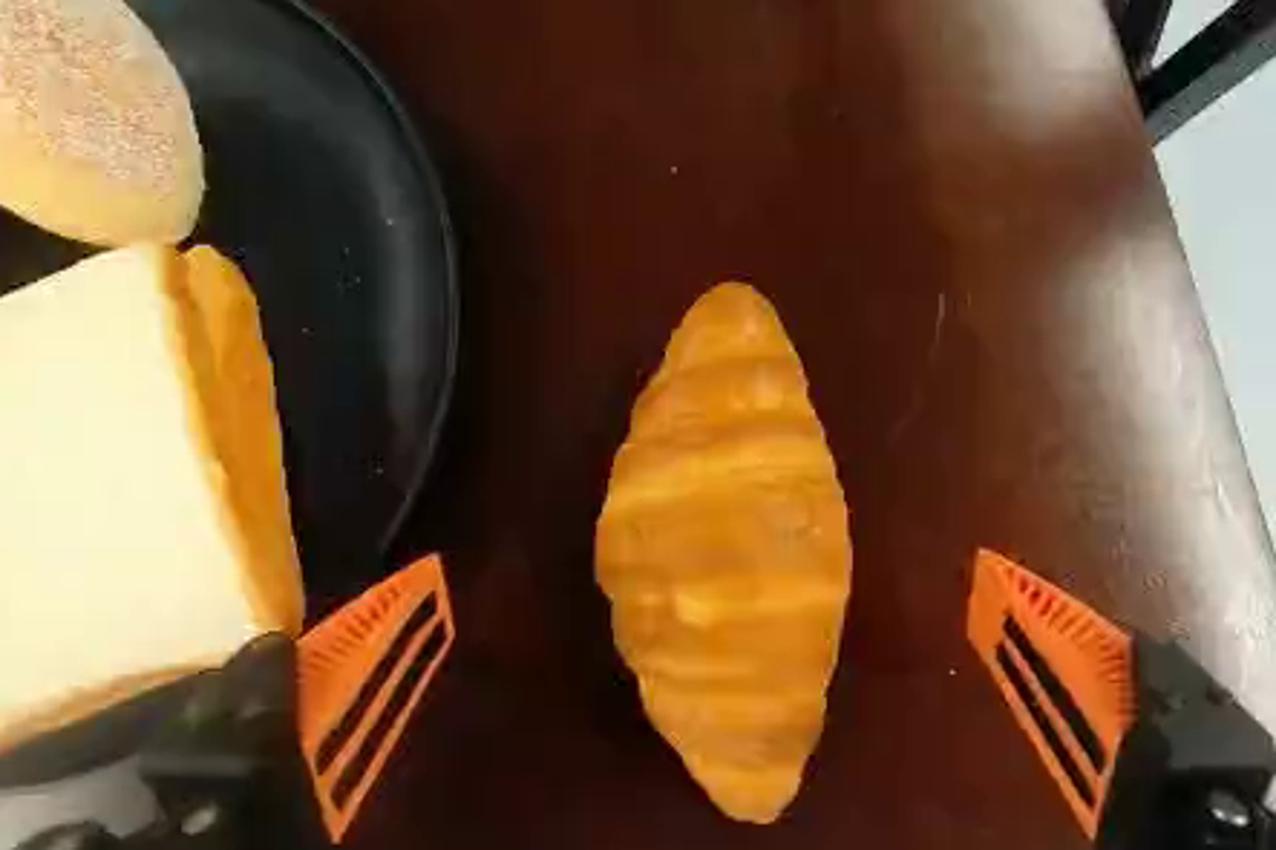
Q1. What is the length of the croissant at (x=724, y=551) at its widest or tallest, whichever is longer?
A1. approximately 142mm

Q2. Planning a pinch grasp on the croissant at (x=724, y=551): how wide is it?
A2. approximately 67mm

Q3. Could you work out the distance between the croissant at (x=724, y=551) and the table at (x=629, y=36)?
A3. approximately 180mm

Q4. Distance of the black plate at (x=355, y=255) from the lens?
A4. approximately 214mm

Q5. For this image, determine the depth of the croissant at (x=724, y=551).
A5. approximately 166mm

